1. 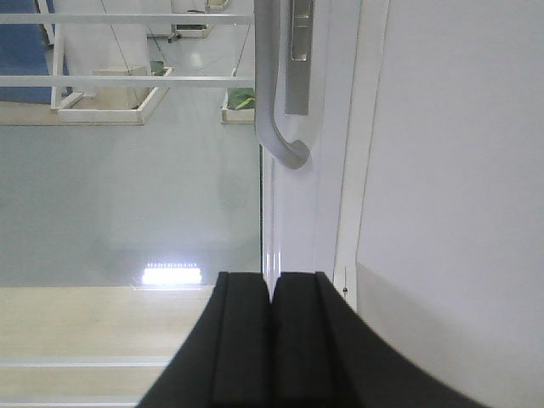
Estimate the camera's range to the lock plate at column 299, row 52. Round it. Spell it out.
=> forty-seven centimetres
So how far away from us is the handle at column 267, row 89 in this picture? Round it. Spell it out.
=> forty-five centimetres
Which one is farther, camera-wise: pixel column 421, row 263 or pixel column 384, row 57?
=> pixel column 421, row 263
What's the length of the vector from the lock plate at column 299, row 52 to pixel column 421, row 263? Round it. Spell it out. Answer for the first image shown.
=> thirty-seven centimetres
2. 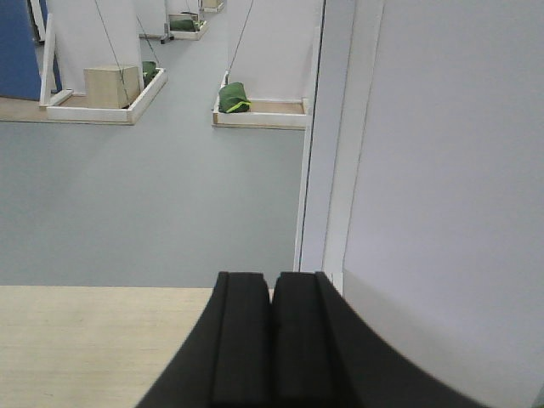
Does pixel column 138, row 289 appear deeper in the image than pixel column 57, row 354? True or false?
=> true
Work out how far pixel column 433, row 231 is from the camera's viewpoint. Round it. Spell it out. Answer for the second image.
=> sixty centimetres
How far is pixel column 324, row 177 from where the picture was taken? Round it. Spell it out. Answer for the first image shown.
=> fifty-five centimetres
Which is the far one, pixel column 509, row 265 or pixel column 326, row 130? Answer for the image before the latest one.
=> pixel column 509, row 265
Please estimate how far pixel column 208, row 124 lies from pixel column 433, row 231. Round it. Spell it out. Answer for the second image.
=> two hundred thirty-eight centimetres
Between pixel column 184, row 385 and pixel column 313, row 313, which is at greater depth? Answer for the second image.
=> pixel column 313, row 313
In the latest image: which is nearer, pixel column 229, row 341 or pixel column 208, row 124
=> pixel column 229, row 341
